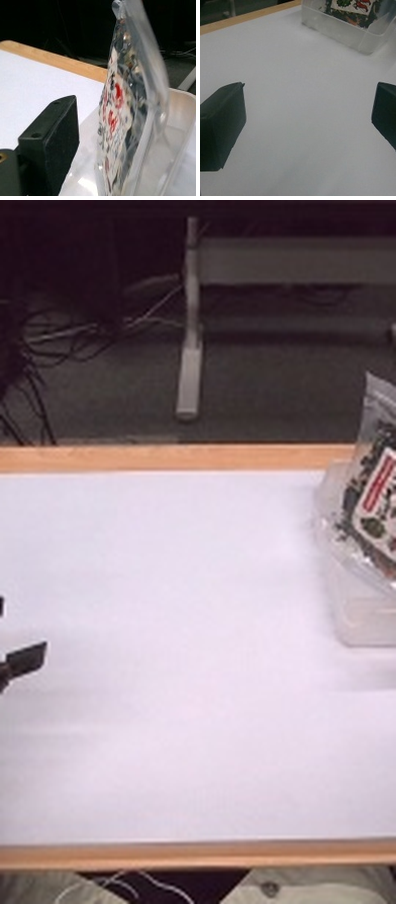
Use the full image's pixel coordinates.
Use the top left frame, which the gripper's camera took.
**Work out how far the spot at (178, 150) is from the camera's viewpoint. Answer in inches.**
11.3

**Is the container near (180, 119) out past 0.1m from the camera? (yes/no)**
Yes

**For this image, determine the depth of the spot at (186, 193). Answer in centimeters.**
26.3

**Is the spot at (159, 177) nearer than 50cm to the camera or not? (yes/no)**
Yes

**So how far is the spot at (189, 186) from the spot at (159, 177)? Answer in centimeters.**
4.0

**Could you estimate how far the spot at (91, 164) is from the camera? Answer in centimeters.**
31.5

